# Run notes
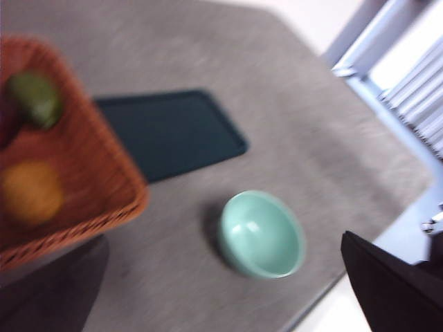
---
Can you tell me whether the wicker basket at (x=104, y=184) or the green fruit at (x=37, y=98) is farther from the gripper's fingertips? The green fruit
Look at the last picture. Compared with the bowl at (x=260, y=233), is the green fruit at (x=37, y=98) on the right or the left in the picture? Left
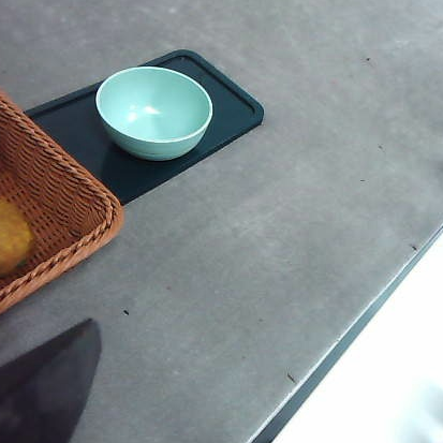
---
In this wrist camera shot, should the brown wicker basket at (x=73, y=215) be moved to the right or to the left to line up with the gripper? Right
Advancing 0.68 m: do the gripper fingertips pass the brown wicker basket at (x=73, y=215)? Yes
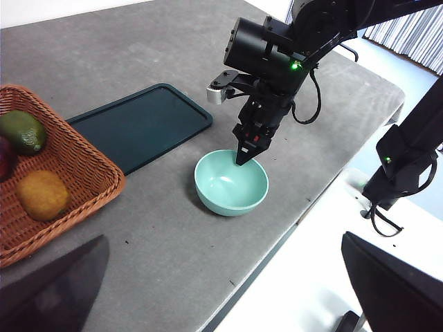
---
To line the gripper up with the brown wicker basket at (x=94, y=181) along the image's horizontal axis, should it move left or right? Left
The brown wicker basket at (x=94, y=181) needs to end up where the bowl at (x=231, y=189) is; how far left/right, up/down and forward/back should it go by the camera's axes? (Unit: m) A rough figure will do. 0.21 m right, 0.02 m down, 0.07 m forward
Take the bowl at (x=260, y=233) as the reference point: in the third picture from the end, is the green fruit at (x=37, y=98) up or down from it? Up
